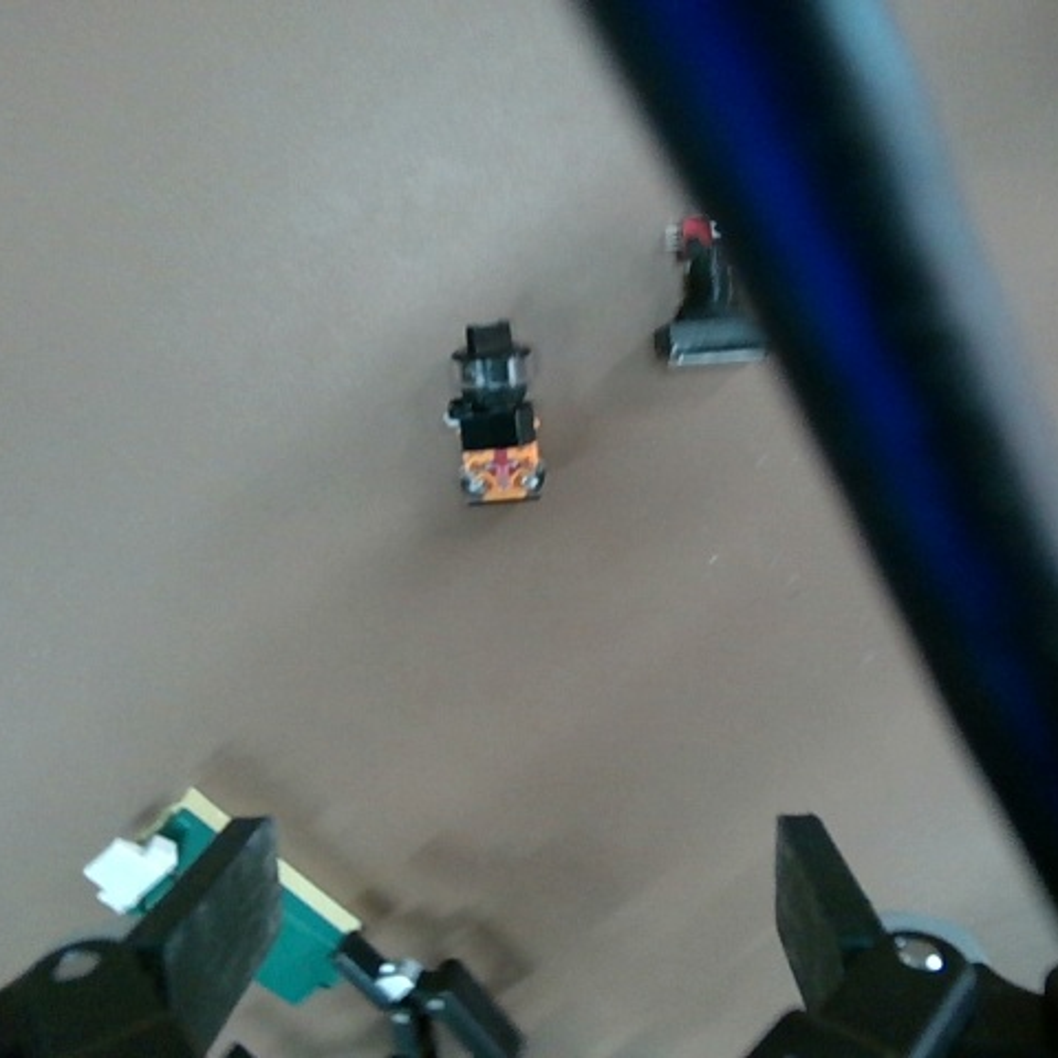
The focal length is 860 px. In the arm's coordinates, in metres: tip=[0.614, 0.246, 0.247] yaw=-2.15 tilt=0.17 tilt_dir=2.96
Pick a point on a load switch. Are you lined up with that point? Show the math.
Load switch: pixel (300, 944)
Going straight down, the gripper lands at: (519, 516)
Error right in the picture ≈ -0.118 m
Error up in the picture ≈ -0.214 m
Picture right, in the arm's axes = (cos(yaw), sin(yaw)) = (cos(-2.15), sin(-2.15)) = (-0.547, -0.837)
Picture up, in the arm's axes = (-sin(yaw), cos(yaw)) = (0.837, -0.547)
Move = error right × picture right + error up × picture up = -0.118 × (-0.547, -0.837) + (-0.214) × (0.837, -0.547) = (-0.115, 0.216) m
Target = tip + move = (0.614, 0.246) + (-0.115, 0.216) = (0.499, 0.462) m
Distance to move = √((-0.115)² + 0.216²) = 0.245 m
Lined up (within 0.02 m)? 0.245 ≥ 0.02, so no
